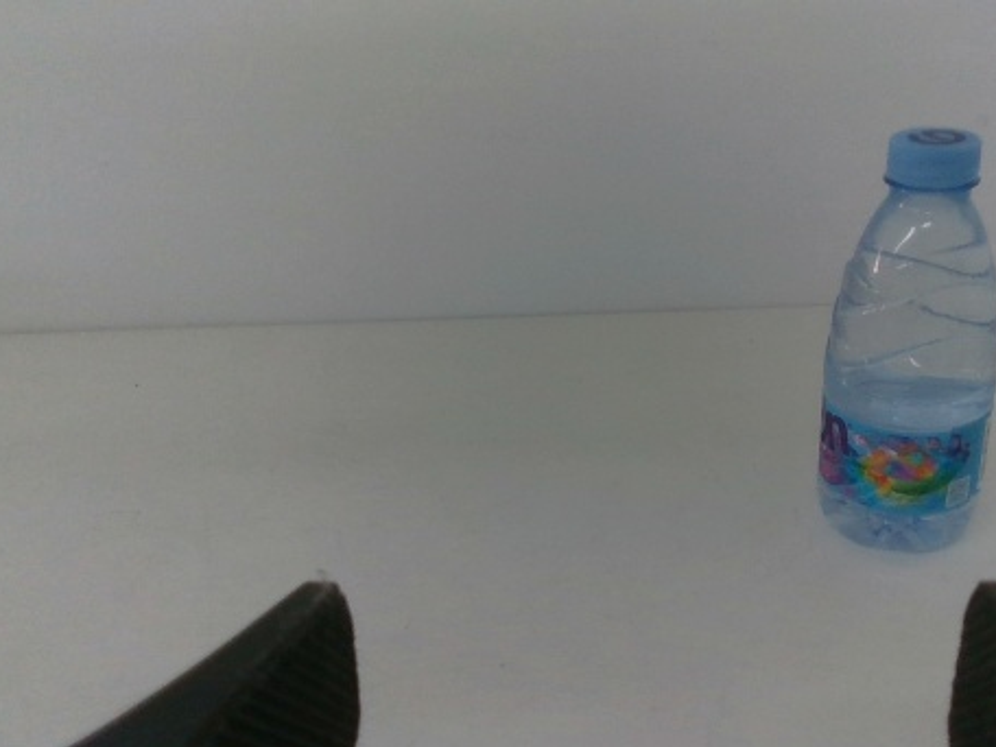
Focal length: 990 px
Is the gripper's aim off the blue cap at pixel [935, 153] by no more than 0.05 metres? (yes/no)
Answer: No.
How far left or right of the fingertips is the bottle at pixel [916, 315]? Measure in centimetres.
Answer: Right by 10.5 centimetres.
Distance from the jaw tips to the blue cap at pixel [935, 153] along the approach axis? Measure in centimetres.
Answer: 23.8 centimetres.
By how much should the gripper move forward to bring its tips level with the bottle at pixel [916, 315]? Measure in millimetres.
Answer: 244 millimetres.
